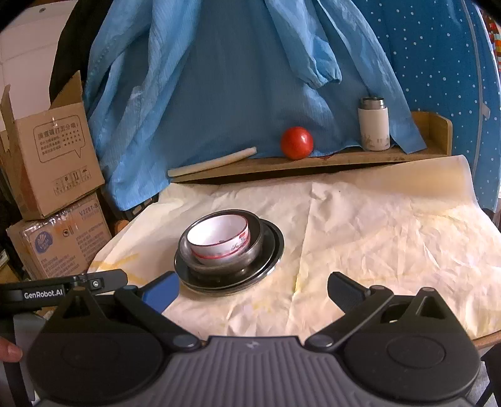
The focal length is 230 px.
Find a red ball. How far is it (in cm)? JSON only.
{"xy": [296, 142], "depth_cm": 45.3}
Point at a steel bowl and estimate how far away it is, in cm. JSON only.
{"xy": [255, 233], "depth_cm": 31.4}
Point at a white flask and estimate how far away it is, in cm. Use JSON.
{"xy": [374, 124], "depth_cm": 39.5}
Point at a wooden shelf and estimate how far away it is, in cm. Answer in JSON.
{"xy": [344, 158], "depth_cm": 43.4}
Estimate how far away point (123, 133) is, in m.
0.383
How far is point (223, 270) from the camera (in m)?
0.283
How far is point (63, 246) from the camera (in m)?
0.356
